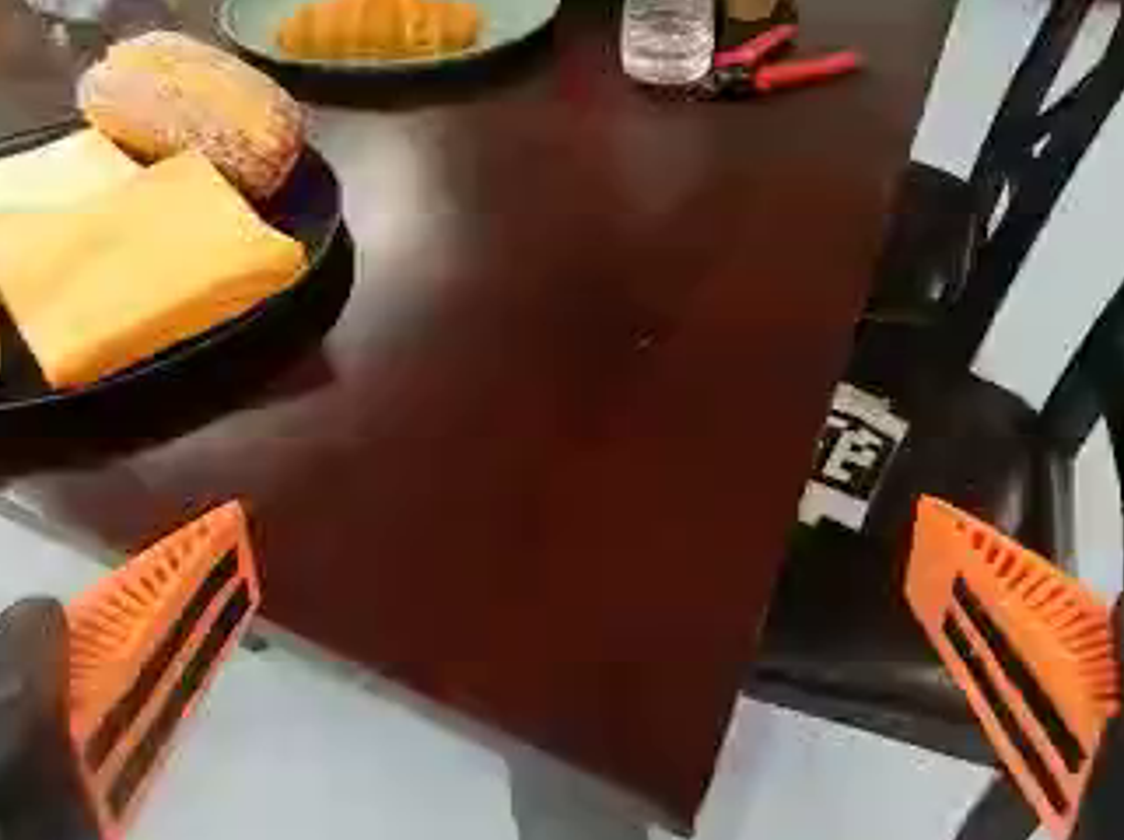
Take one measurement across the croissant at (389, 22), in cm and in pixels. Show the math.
Actual size ≈ 13.3 cm
Opposite edges: (285, 22), (481, 22)
Apparent size = 481 - 285 = 196 px
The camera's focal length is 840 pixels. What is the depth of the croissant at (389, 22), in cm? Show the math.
Depth = focal length × actual size / apparent size = 840 × 13.3 / 196 = 57.0 cm
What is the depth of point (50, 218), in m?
0.368
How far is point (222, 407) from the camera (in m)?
0.338
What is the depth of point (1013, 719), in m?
0.139
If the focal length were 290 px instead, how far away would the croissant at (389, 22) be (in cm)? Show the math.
Depth = focal length × actual size / apparent size = 290 × 13.3 / 196 = 19.7 cm
